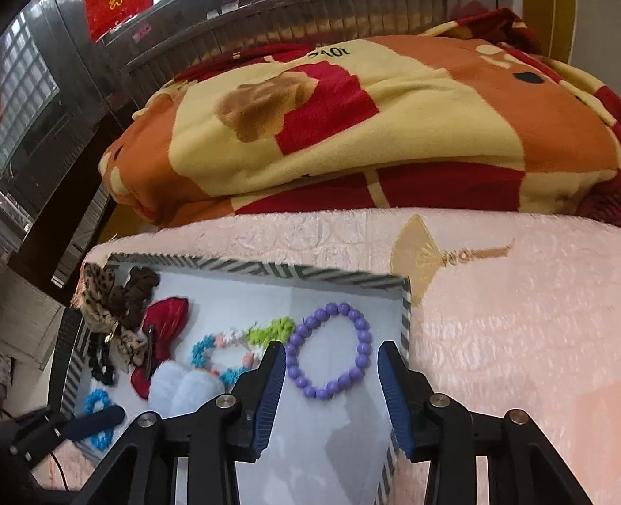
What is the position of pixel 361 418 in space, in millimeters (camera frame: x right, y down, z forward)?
(33, 111, 156)

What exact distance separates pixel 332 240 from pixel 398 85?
14.1cm

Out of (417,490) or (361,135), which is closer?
(417,490)

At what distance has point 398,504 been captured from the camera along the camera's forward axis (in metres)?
0.12

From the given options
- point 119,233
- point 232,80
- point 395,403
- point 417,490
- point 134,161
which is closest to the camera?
point 395,403

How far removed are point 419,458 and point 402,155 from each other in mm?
191

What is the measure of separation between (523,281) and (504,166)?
0.10 m

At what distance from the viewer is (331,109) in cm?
20.0

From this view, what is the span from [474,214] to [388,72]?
0.489 feet

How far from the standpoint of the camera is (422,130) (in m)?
0.17

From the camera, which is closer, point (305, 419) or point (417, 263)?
point (305, 419)

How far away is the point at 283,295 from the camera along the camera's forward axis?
0.22 metres

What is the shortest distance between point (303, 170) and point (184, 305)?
0.510ft

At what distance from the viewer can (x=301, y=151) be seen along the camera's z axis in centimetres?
21.8

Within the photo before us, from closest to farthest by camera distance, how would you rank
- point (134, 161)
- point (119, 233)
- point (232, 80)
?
point (134, 161) → point (232, 80) → point (119, 233)

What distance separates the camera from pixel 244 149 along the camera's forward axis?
216 millimetres

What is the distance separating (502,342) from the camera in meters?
0.16

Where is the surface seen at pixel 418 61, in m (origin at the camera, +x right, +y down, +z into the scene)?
(0.103, -0.196, 0.209)

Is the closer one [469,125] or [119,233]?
[469,125]

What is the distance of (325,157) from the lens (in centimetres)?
21.1

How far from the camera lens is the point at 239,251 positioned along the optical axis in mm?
238

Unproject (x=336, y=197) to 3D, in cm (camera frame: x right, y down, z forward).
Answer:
(2.3, -5.0, 24.3)

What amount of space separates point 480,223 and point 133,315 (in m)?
0.34
